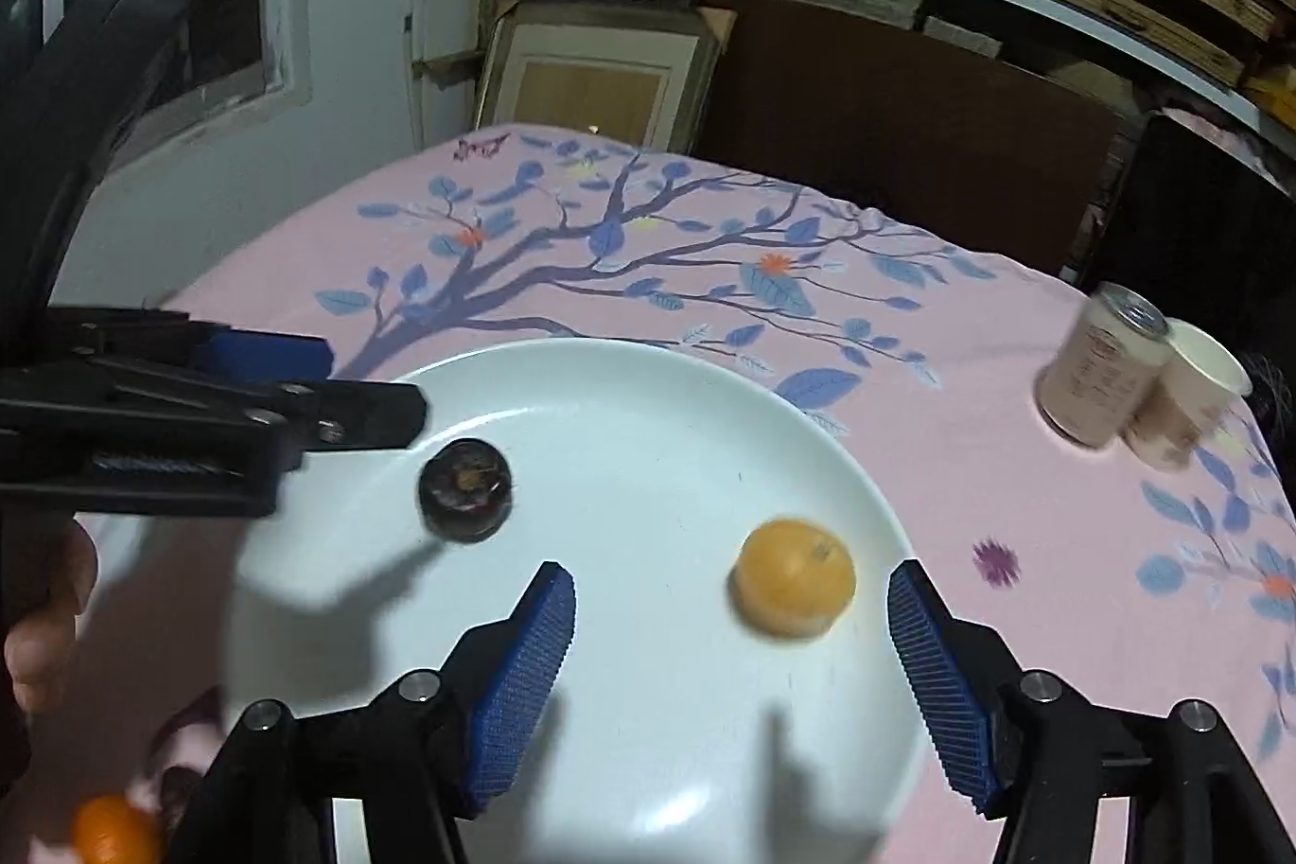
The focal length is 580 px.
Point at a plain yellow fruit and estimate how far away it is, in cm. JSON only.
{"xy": [796, 573], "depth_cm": 19.3}
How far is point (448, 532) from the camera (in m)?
0.208
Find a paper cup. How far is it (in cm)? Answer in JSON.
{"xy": [1200, 378], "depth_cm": 27.0}
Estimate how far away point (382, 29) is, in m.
0.949
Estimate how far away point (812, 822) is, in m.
0.151
